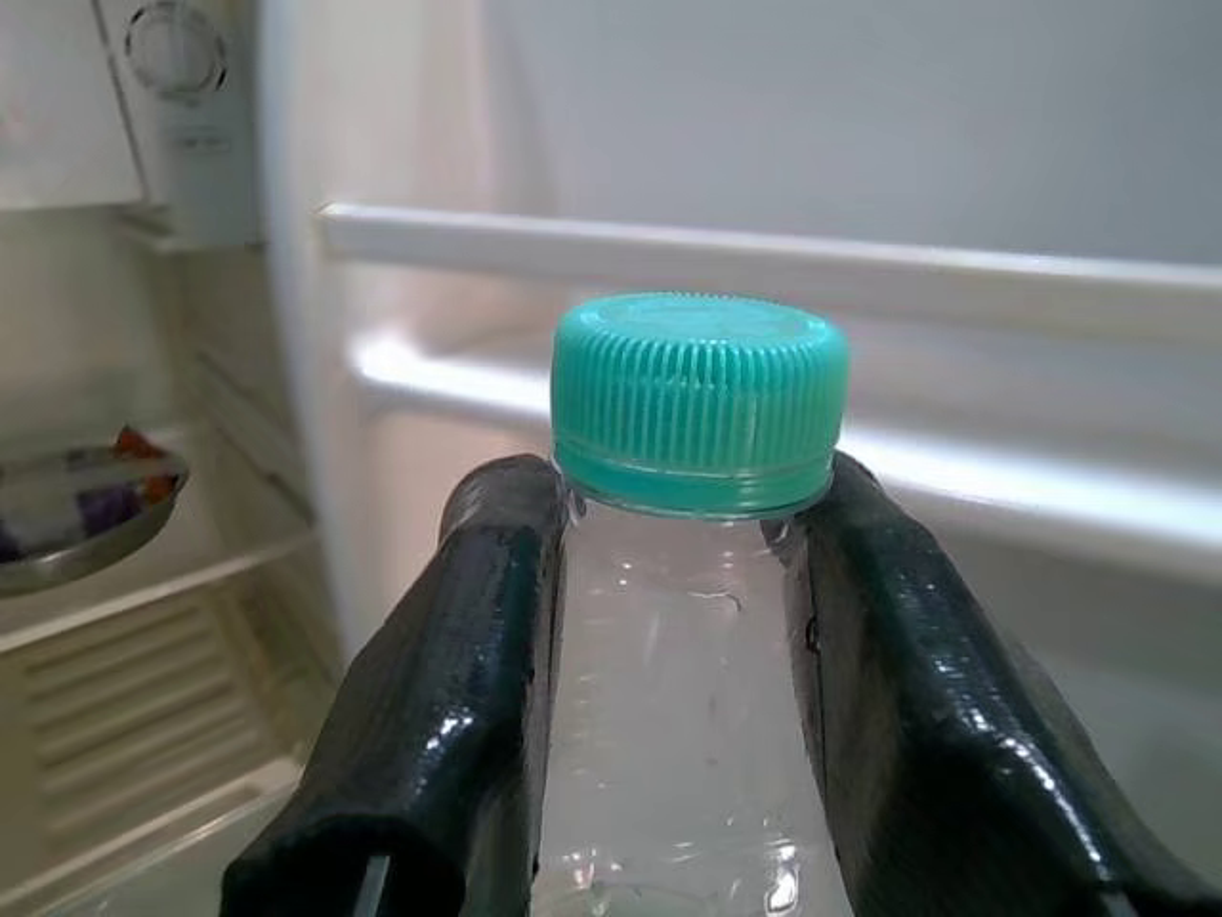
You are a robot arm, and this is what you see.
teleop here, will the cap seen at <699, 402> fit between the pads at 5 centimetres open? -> Yes
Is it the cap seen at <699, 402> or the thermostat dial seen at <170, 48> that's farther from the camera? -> The thermostat dial, it's more distant.
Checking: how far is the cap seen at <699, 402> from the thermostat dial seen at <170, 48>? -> 37.7 centimetres
